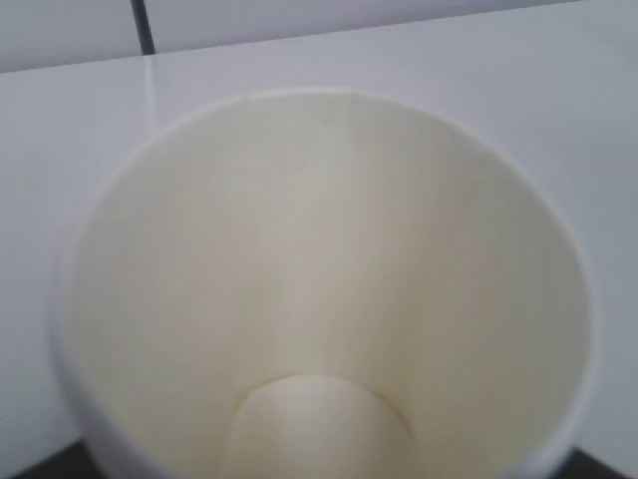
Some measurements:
**Question:** Quick check: how far is the surface at (x=7, y=185) from the surface at (x=39, y=437)? A rough figure will do. Reply in plain English.
**Answer:** Roughly 12 centimetres in a straight line.

**Question:** the surface at (x=150, y=68) or the surface at (x=39, y=437) nearer to camera
Reply in plain English.
**Answer:** The surface at (x=39, y=437), it seems.

**Question:** Farther one, the surface at (x=59, y=22) or the surface at (x=31, y=244)? Reply in plain English.
**Answer:** Looks like the surface at (x=59, y=22).

**Question:** Please tell me the depth of the surface at (x=27, y=97) as seen from the camera. A rough figure will do. Reply in plain English.
**Answer:** 27 centimetres.

**Question:** what's the real distance the surface at (x=59, y=22) to the surface at (x=150, y=68)
A rough figure will do. Reply in plain English.
**Answer:** Close to 6 centimetres.

**Question:** Where along the depth axis is the surface at (x=7, y=185), counting from the camera? A rough figure will do. Reply in plain English.
**Answer:** Its depth is about 21 centimetres.

**Question:** Judging from the image, how far is the surface at (x=31, y=244) from the surface at (x=27, y=97)? A rough figure will do. Reply in plain English.
**Answer:** Approximately 13 centimetres.

